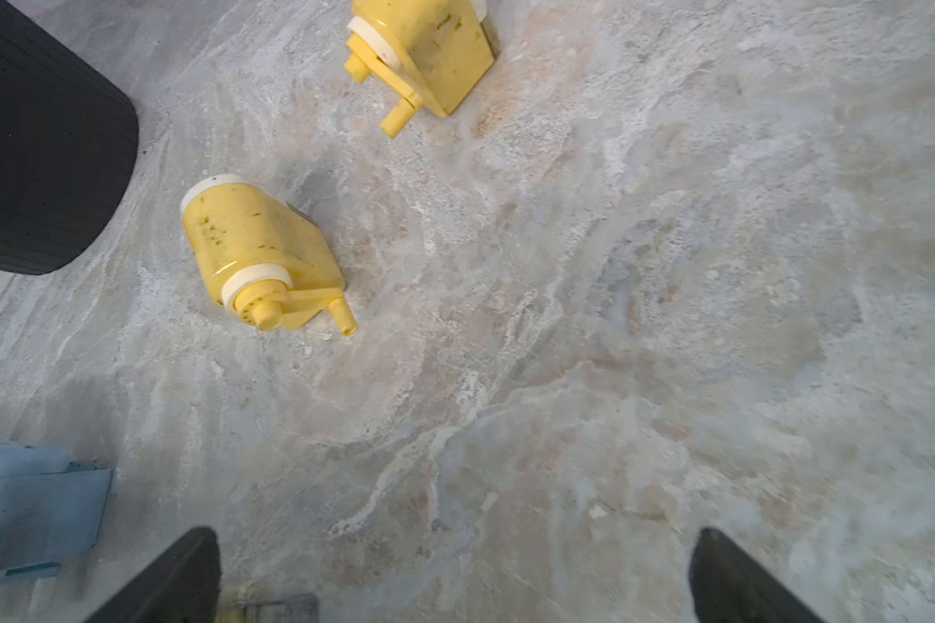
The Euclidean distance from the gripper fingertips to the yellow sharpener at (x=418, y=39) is 248 millimeters.
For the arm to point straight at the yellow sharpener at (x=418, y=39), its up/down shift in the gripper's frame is 77 millimeters up.
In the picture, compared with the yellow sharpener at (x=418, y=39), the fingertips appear lower.
